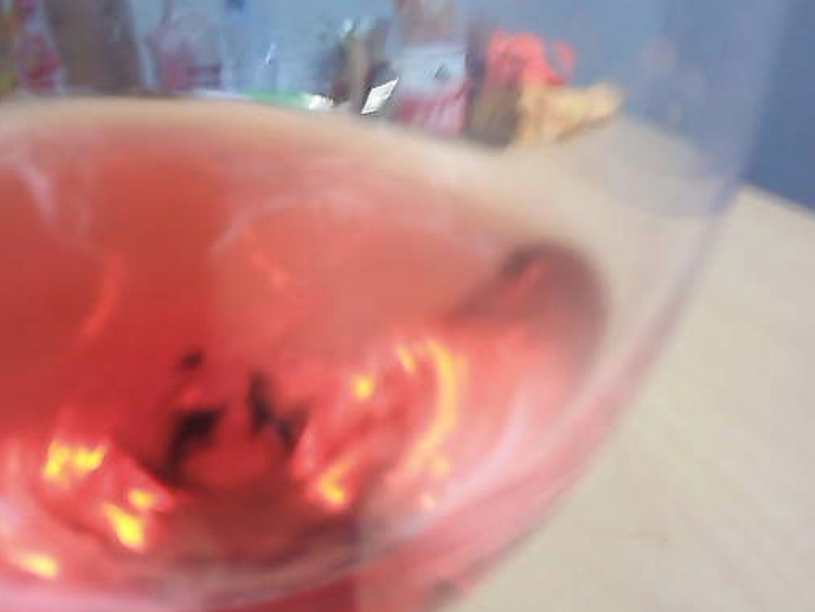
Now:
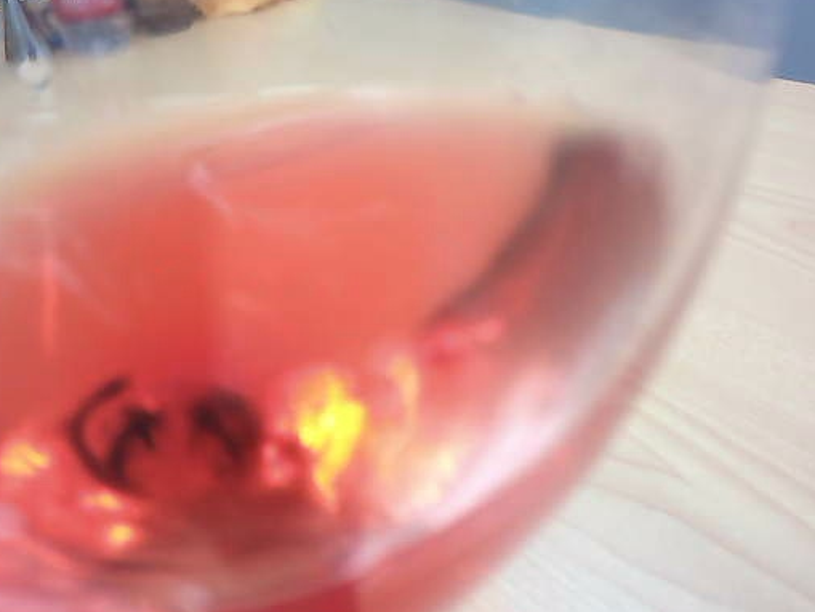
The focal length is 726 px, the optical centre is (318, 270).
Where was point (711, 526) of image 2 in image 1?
out of view
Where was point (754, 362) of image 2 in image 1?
out of view
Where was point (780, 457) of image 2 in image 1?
out of view
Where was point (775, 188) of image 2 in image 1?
out of view
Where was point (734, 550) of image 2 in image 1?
out of view
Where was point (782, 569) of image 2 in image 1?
out of view
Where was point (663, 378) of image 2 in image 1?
out of view
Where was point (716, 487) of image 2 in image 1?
out of view
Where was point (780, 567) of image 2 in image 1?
out of view
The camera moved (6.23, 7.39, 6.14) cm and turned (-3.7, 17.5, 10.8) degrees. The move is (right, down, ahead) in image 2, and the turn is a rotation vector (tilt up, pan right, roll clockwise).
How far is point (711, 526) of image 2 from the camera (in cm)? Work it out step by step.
Match in image 1: out of view, so can't triangulate
Depth ~ 21.4 cm
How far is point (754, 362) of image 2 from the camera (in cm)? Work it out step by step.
Match in image 1: out of view, so can't triangulate
Depth ~ 27.1 cm
